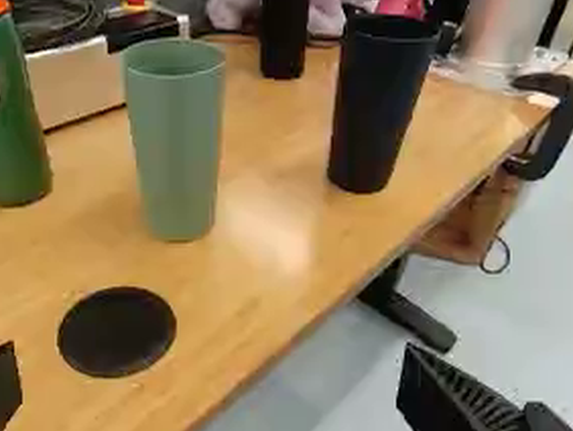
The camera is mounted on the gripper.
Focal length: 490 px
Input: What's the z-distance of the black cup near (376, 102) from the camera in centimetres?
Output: 49.2cm
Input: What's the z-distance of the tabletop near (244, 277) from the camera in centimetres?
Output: 42.9cm
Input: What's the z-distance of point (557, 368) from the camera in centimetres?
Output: 127.2cm
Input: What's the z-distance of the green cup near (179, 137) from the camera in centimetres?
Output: 38.9cm
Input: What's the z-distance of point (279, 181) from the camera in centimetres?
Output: 56.5cm
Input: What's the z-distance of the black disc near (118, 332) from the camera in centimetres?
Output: 35.7cm
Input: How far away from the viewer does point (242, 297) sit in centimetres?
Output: 41.0cm
